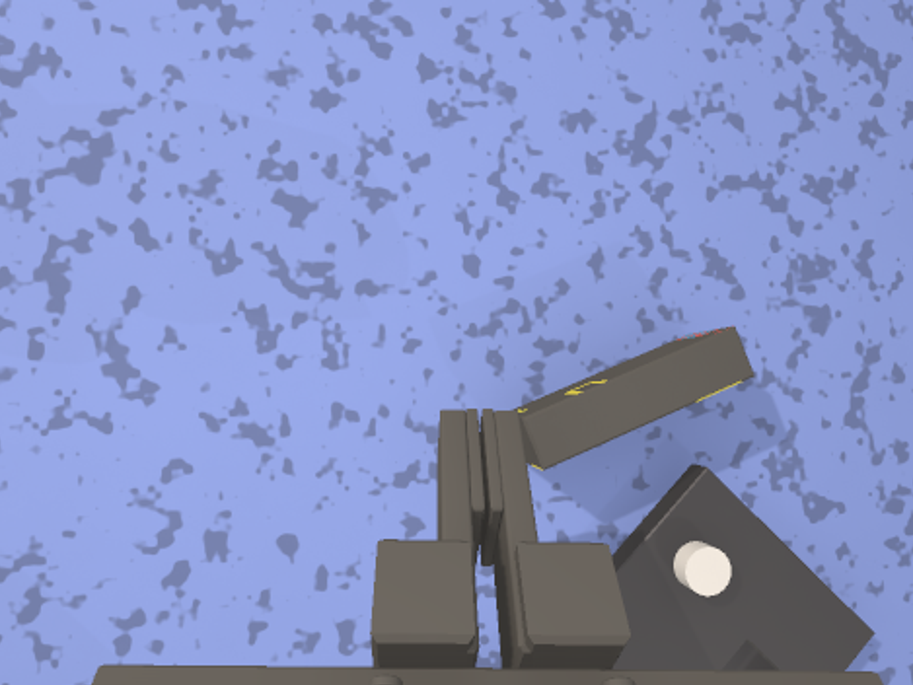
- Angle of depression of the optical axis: 80°
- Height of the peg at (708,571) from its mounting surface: 0.007 metres
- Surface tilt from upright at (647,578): 90°
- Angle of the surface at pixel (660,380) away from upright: 90°
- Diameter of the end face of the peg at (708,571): 0.014 metres
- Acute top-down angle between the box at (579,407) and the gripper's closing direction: 24°
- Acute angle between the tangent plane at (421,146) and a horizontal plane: 0°
